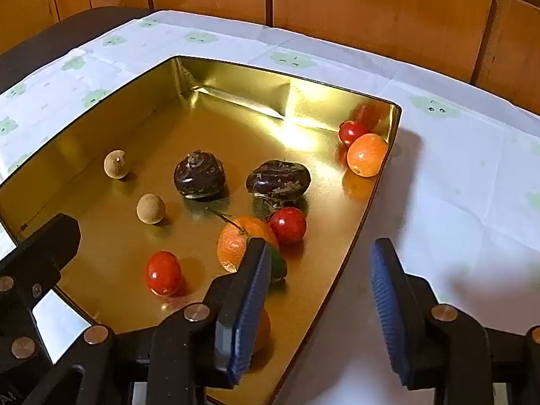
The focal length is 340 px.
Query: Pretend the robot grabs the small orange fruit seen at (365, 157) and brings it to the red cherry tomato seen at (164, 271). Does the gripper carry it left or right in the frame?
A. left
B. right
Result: A. left
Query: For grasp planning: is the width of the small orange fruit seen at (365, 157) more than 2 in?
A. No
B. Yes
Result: A. No
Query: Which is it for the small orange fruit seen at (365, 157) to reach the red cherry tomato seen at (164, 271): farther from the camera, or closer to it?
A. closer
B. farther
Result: A. closer
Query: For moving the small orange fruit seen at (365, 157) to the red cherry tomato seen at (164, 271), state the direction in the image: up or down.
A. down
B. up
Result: A. down
